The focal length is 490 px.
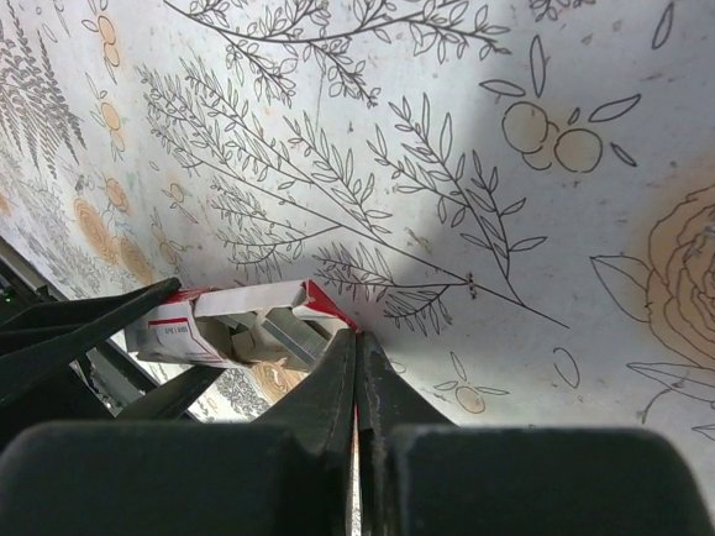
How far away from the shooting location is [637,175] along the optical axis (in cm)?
8.1

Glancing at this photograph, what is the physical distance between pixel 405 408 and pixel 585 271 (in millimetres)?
45

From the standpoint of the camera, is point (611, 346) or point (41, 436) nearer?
point (41, 436)

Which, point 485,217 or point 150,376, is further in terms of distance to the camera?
point 150,376

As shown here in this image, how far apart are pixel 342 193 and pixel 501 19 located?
0.192 feet

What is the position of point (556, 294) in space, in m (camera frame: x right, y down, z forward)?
(0.042, 0.006, 0.101)

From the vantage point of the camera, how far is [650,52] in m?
0.073

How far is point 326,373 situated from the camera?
0.337ft

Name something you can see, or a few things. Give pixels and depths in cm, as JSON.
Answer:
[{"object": "tray", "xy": [326, 303], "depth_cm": 14.3}]

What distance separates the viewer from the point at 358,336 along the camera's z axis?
13.6cm

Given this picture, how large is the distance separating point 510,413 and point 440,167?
67 millimetres

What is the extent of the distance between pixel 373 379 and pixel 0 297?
49.8 cm

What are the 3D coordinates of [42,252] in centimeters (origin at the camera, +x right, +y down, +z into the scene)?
(-24.1, -1.2, 36.9)

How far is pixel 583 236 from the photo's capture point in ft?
0.302

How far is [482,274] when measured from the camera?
0.366ft

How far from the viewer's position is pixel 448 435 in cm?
3.3

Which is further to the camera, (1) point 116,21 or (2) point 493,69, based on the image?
(1) point 116,21

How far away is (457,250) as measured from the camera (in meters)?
0.113
